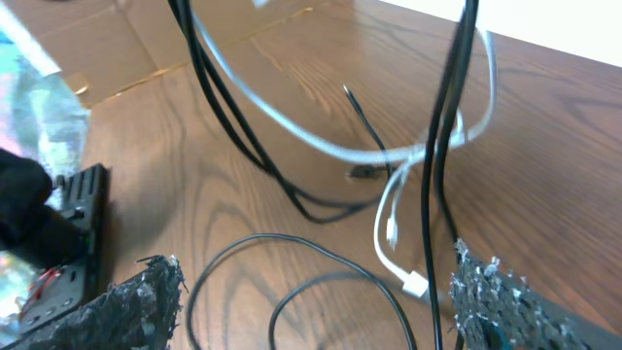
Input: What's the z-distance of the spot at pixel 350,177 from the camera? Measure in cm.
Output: Close to 40.9 cm.
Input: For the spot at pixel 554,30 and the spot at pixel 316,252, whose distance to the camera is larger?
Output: The spot at pixel 554,30 is the farther one.
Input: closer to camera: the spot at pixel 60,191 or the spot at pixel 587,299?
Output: The spot at pixel 587,299 is in front.
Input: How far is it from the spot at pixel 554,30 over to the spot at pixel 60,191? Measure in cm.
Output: About 83.3 cm, straight-line.
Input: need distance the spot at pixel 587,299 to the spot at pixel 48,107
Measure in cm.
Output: Estimated: 108.7 cm.
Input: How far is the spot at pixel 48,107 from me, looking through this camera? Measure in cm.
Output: I'd say 80.6 cm.
